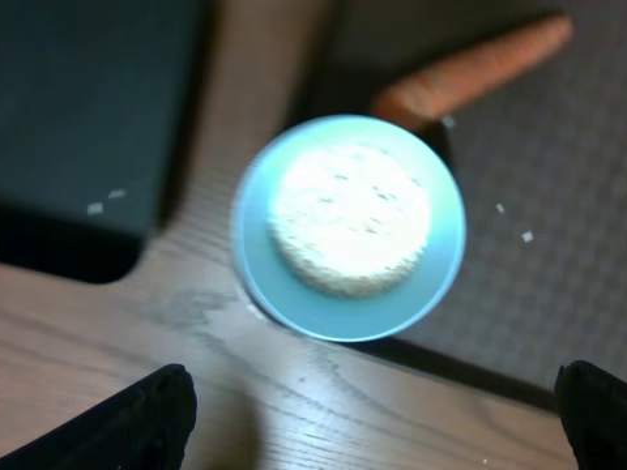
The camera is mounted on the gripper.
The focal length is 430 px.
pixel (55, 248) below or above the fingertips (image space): Above.
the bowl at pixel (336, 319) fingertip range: 15.4 centimeters.
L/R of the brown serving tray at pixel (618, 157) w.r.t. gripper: Right.
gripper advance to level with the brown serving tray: 20.5 centimeters.
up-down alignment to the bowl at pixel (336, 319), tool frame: Down 8.0 centimeters.
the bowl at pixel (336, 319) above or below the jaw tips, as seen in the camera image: Above.
